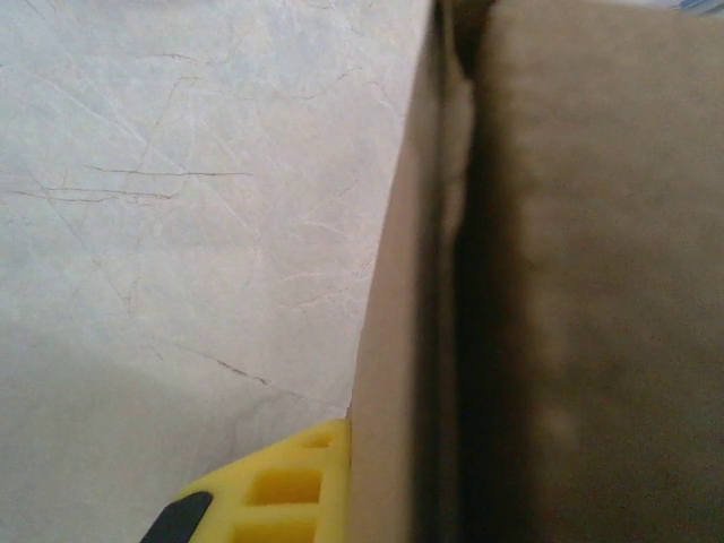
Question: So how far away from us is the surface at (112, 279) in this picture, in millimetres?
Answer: 109

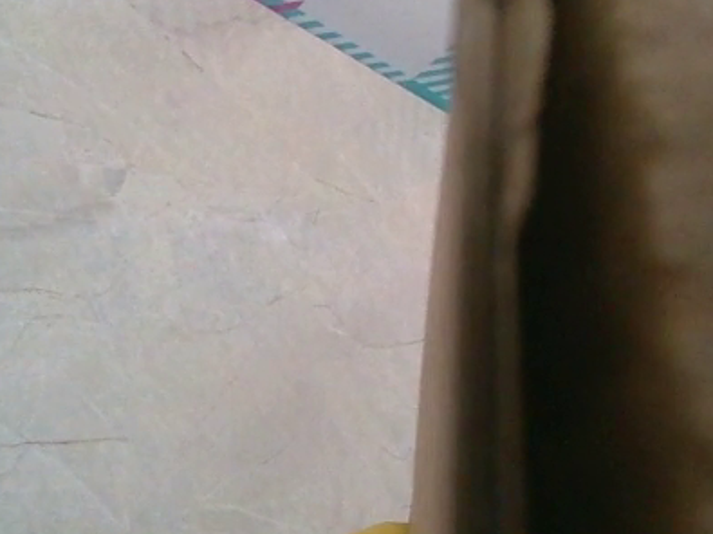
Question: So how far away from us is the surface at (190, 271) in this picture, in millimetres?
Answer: 206

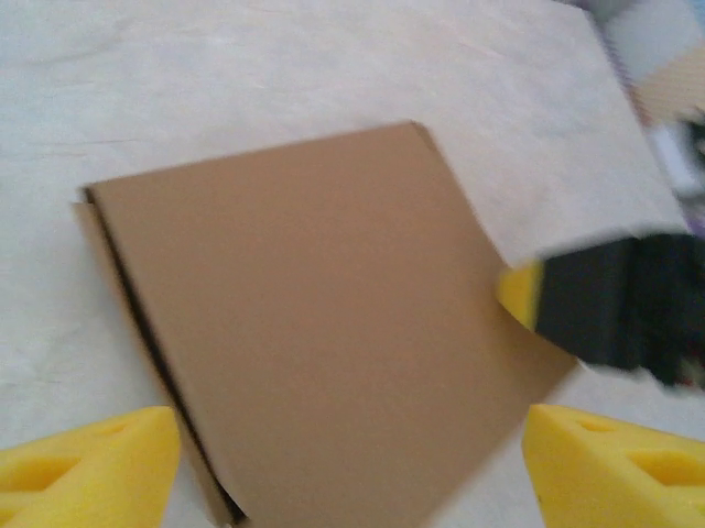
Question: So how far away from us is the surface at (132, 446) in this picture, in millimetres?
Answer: 75

